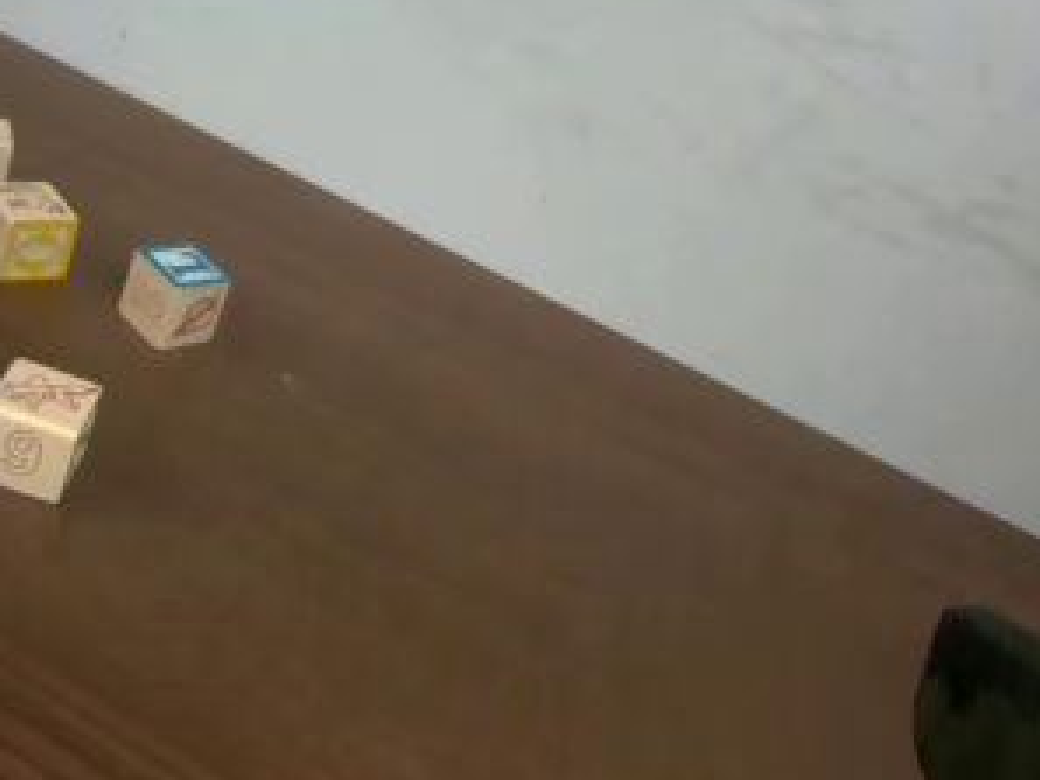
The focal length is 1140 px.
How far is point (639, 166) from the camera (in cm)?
60.5
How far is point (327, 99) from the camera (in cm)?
65.0
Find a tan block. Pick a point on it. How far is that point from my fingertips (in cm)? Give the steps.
Where the fingertips would meet: at (366, 658), depth ~ 9.5 cm
Tan block: at (40, 414), depth ~ 35.4 cm
Forward = object depth - fingertip depth = 35.4 - 9.5 = 25.9 cm
Right of the fingertips ~ -10.2 cm
Down from the fingertips ~ 1.9 cm
Total distance = sqrt(forward**2 + right**2 + down**2) = sqrt(25.9**2 + (-10.2)**2 + 1.9**2) = 27.9 cm
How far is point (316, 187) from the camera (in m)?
0.666
